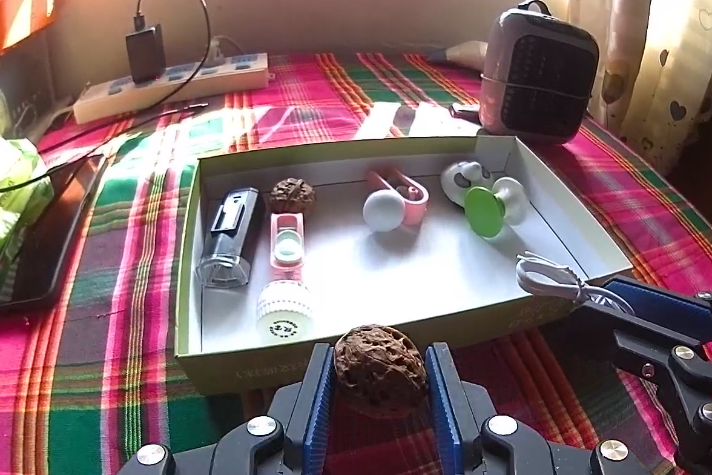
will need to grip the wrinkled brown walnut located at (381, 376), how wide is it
The real width of the wrinkled brown walnut located at (381, 376) is roughly 26 mm.

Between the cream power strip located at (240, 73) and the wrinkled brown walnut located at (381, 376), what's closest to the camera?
Looking at the cream power strip located at (240, 73) and the wrinkled brown walnut located at (381, 376), what sits nearer the lens is the wrinkled brown walnut.

